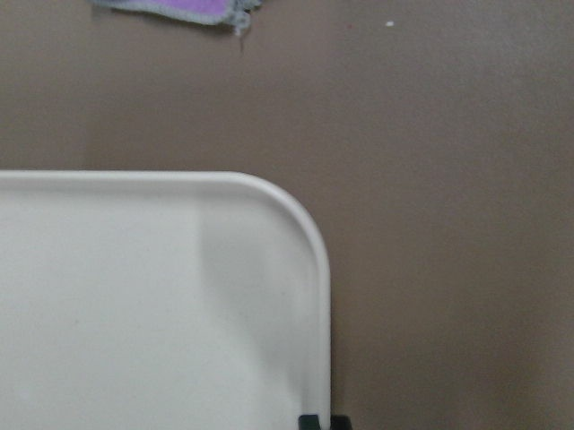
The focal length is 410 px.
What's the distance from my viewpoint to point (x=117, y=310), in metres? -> about 0.193 metres
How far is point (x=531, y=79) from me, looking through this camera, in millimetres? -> about 198 millimetres
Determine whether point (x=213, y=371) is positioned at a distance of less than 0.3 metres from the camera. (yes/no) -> yes
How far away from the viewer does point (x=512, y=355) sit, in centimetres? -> about 21.0 centimetres
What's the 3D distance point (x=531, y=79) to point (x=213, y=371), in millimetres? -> about 203 millimetres
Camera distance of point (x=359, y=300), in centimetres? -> about 23.4 centimetres
